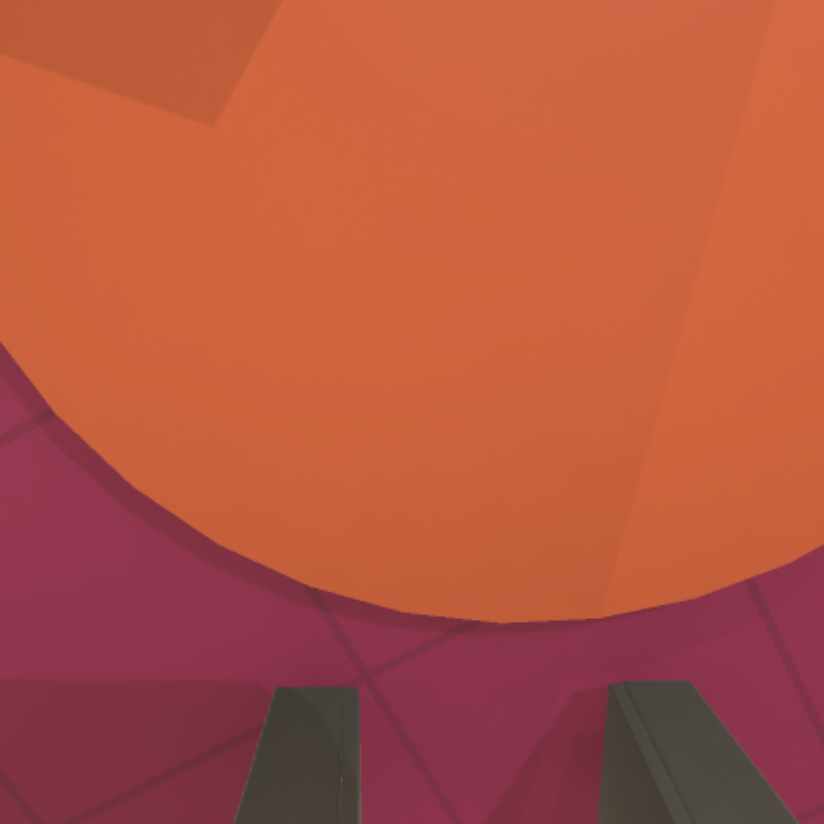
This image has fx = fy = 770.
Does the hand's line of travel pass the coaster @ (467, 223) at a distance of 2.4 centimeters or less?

No.

